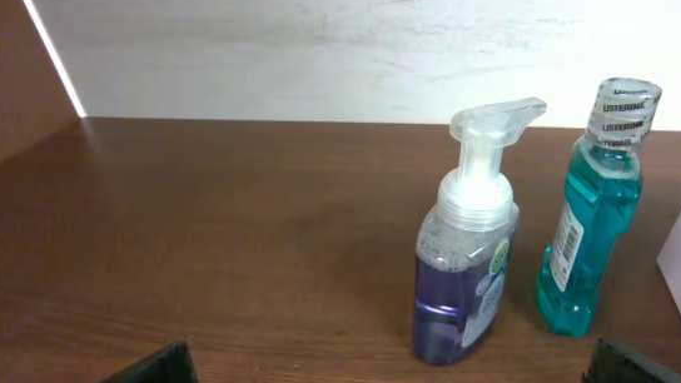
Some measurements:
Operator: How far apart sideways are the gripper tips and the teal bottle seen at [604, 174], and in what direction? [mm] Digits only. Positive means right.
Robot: 119
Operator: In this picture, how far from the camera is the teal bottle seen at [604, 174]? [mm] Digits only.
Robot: 232
